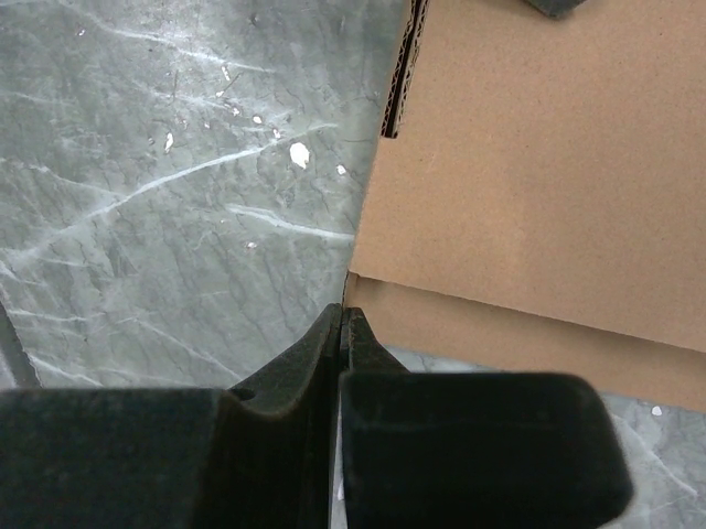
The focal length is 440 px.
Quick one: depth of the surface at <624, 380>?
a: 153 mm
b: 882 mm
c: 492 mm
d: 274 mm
a
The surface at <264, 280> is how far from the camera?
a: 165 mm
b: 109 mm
a
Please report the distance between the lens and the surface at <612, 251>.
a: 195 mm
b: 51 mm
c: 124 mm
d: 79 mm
c
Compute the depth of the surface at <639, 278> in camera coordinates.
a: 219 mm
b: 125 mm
b
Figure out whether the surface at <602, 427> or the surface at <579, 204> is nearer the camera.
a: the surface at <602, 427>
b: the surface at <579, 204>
a
